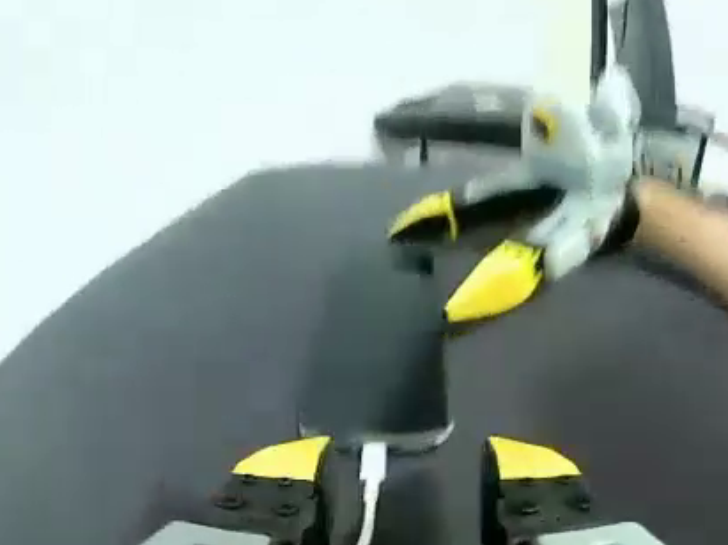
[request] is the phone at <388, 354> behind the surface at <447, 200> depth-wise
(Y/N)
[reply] N
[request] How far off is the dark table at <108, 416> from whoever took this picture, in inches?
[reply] around 7.6in
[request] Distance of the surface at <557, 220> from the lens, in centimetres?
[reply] around 21.7cm
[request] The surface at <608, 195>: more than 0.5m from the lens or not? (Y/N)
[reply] N
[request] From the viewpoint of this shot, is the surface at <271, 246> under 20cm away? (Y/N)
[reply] N
